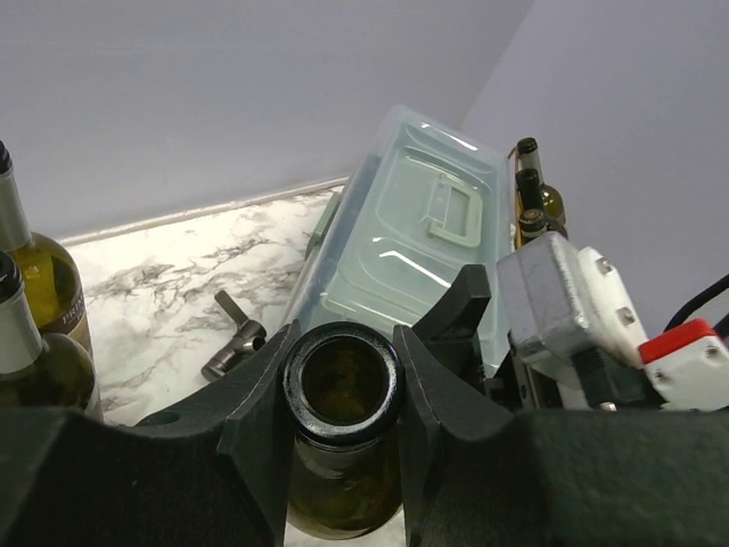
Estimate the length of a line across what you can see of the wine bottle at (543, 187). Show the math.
Physical size ≈ 13.8 cm
Opposite edges: (521, 139), (560, 223)
Size in pixels = sqrt((560 - 521)^2 + (223 - 139)^2) = 93 px
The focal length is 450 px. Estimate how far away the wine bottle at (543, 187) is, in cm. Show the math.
Depth = focal length * physical size / size in pixels = 450 * 13.8 / 93 = 66.8 cm
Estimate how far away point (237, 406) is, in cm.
8.2
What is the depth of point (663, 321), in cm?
84.2
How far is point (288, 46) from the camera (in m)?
0.56
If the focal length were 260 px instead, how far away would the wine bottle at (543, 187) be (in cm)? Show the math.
Depth = focal length * physical size / size in pixels = 260 * 13.8 / 93 = 38.6 cm
